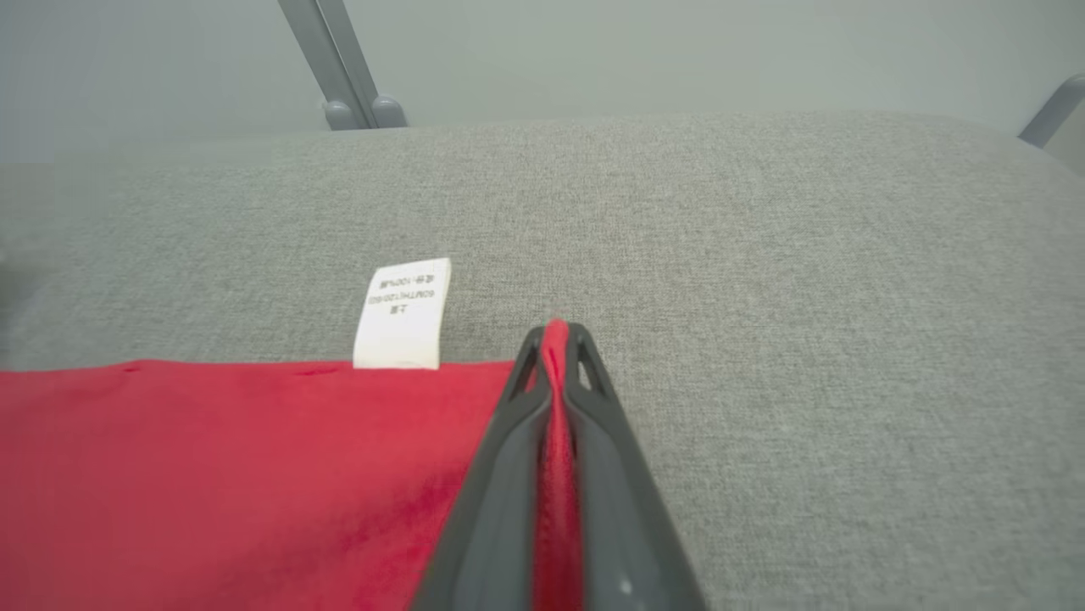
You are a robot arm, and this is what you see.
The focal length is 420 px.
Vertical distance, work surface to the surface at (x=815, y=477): 0.0 inches.
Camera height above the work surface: 5.0 inches.
